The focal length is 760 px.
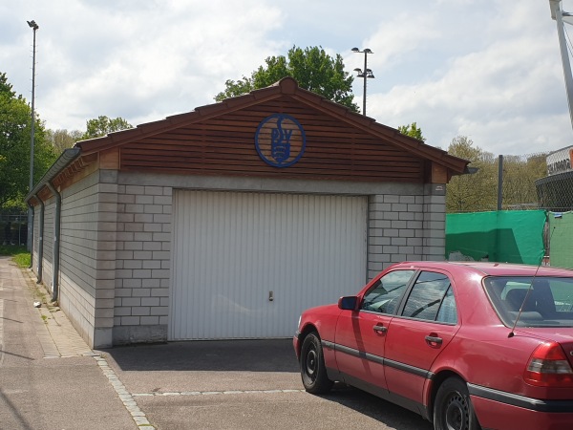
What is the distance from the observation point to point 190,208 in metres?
12.0

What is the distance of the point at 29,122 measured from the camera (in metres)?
54.3

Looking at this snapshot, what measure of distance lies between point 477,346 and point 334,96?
154 feet

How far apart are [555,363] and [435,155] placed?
7749 millimetres

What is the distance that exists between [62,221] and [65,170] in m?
3.53

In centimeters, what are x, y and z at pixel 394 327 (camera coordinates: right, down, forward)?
(94, 98, 660)

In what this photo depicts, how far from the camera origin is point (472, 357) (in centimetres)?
548

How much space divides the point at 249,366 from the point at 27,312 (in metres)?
8.08

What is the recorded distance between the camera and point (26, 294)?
67.1 ft

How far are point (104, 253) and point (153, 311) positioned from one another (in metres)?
1.15

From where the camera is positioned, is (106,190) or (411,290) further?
(106,190)

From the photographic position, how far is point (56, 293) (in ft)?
59.5

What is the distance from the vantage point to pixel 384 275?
738 cm

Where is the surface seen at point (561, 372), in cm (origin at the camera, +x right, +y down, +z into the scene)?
(179, 102, 493)

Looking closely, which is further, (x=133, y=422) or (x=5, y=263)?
(x=5, y=263)

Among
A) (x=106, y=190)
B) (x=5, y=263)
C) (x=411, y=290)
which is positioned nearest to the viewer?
(x=411, y=290)

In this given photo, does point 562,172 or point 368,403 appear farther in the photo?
point 562,172

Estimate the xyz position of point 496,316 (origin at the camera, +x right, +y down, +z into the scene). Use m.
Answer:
(1.54, 0.75, 5.57)

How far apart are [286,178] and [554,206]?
4.27 meters

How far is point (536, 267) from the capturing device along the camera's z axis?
6617mm

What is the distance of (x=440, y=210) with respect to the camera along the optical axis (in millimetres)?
12633

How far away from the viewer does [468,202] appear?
82.9ft

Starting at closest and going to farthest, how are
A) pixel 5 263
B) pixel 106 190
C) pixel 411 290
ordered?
1. pixel 411 290
2. pixel 106 190
3. pixel 5 263
